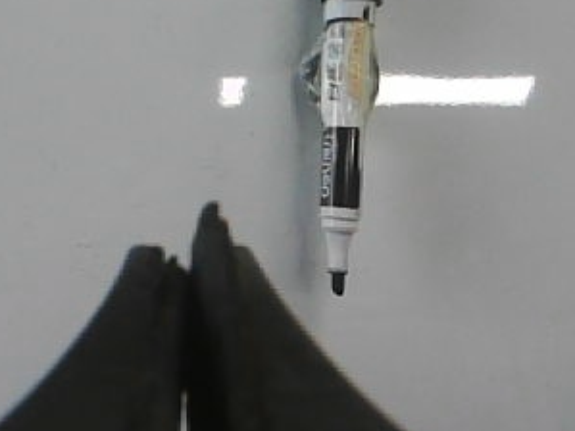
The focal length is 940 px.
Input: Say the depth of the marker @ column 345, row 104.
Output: Estimated at 33.2 cm.
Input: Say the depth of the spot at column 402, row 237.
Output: Estimated at 36.7 cm.
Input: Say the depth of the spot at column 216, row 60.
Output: Estimated at 35.4 cm.
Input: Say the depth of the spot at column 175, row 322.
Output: Estimated at 11.2 cm.
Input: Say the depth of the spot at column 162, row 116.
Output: Estimated at 35.2 cm.
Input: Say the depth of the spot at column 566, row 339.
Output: Estimated at 37.5 cm.
